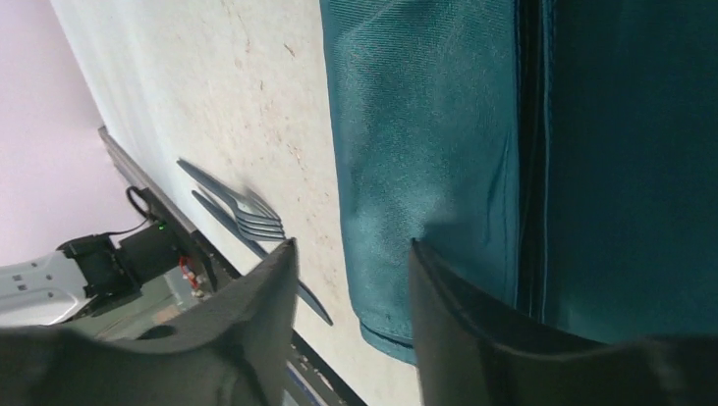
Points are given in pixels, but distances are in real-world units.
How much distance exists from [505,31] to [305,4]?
8.8 cm

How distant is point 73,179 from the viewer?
2.390 ft

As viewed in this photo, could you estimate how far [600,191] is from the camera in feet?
0.33

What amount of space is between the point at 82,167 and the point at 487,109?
81.3cm

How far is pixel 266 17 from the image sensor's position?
0.18 meters

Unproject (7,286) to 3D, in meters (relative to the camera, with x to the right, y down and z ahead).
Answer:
(-0.315, 0.075, 0.375)

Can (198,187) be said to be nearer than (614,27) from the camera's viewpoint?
No

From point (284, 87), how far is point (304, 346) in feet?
0.78

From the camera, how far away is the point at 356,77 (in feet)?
0.41

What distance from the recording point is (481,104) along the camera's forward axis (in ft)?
0.34

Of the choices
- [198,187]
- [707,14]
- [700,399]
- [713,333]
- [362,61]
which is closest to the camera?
[700,399]

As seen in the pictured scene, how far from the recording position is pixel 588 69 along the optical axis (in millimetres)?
88

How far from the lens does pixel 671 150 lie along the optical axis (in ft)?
0.28

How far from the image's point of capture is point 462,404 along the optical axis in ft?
0.21

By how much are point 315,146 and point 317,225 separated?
0.05m

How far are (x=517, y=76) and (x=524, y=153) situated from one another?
1.9cm

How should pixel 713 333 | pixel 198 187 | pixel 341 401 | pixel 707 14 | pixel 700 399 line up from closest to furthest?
1. pixel 700 399
2. pixel 707 14
3. pixel 713 333
4. pixel 341 401
5. pixel 198 187

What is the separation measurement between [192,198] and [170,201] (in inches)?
4.15

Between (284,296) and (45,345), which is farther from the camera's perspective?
(284,296)

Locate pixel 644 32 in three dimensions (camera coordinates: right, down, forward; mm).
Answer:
(54, -32, 78)

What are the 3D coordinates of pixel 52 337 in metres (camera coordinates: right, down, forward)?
(-0.025, 0.011, 0.034)

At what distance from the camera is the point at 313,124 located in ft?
0.61

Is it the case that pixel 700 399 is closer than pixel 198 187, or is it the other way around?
pixel 700 399
